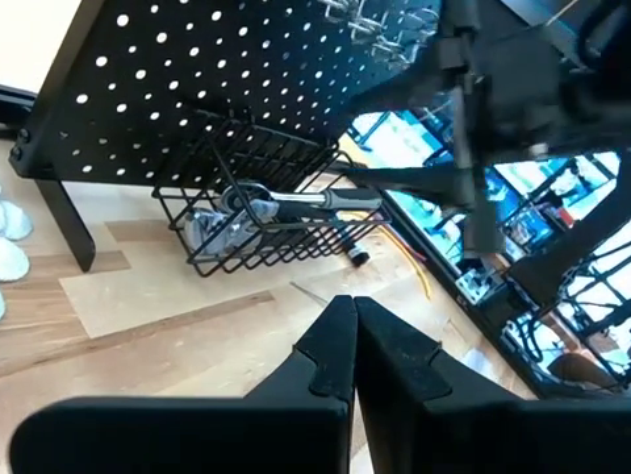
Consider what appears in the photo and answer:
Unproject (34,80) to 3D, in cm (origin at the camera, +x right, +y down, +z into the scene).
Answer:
(-26.1, -14.5, 39.1)

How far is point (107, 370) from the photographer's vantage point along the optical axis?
254 mm

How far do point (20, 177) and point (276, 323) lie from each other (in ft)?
0.763

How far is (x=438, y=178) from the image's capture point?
11.93 inches

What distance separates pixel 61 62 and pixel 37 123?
0.043m

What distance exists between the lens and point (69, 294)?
0.273m

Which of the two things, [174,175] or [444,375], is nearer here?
[444,375]

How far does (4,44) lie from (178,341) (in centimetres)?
33.4

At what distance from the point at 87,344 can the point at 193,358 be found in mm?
73

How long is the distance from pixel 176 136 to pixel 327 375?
311 millimetres

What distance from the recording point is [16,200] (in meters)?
0.293

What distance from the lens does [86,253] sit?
0.956ft

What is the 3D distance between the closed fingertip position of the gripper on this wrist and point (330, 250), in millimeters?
473

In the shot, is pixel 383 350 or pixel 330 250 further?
pixel 330 250

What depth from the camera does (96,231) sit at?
1.065 feet

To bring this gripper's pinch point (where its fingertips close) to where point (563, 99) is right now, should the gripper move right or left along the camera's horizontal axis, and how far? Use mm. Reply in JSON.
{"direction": "right", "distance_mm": 138}

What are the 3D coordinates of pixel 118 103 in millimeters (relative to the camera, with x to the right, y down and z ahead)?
(-130, -88, 281)

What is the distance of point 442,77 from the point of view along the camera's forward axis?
29.0cm

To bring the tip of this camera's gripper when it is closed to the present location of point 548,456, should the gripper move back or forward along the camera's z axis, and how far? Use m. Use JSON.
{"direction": "back", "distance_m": 0.074}

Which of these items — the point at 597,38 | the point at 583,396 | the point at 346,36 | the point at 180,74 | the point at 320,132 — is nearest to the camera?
the point at 597,38

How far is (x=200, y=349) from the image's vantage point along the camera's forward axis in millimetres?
314

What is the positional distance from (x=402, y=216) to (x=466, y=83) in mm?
656

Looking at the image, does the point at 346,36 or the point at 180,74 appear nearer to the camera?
the point at 180,74

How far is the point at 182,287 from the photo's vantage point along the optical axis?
345mm

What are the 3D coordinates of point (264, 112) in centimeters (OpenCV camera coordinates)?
(-4.5, -11.1, 38.1)

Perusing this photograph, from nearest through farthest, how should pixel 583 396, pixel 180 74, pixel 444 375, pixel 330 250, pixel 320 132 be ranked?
pixel 444 375 → pixel 180 74 → pixel 320 132 → pixel 330 250 → pixel 583 396

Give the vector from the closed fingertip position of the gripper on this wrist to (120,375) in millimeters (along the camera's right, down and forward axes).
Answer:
(-128, 64, 147)
